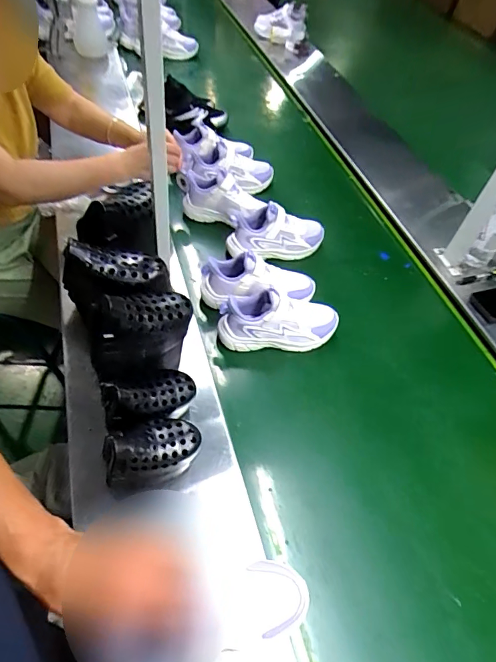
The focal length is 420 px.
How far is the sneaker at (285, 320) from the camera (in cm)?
79.9
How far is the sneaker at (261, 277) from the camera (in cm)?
84.4
